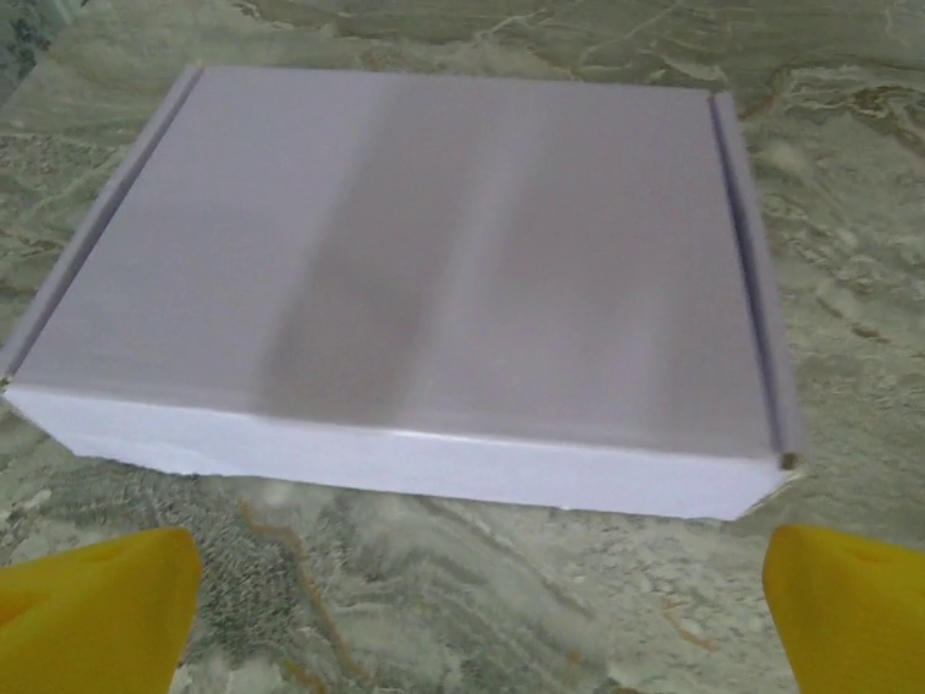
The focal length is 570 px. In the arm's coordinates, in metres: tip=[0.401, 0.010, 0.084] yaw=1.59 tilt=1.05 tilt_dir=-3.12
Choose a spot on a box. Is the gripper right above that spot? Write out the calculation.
Box: pixel (467, 288)
Spot straight below the gripper: (479, 627)
Offset right in the image ≈ -0.004 m
Offset up in the image ≈ 0.077 m
Image right, in the arm's axes = (cos(yaw), sin(yaw)) = (cos(1.59), sin(1.59)) = (-0.019, 1.000)
Image up, in the arm's axes = (-sin(yaw), cos(yaw)) = (-1.000, -0.019)
Move = offset right · image right + offset up · image up = -0.004 · (-0.019, 1.000) + 0.077 · (-1.000, -0.019) = (-0.077, -0.005) m
Goal = tip + move = (0.401, 0.010) + (-0.077, -0.005) = (0.324, 0.005) m
Distance to move = √((-0.077)² + (-0.005)²) = 0.077 m
Lined up (within 0.02 m)? 0.077 ≥ 0.02, so no
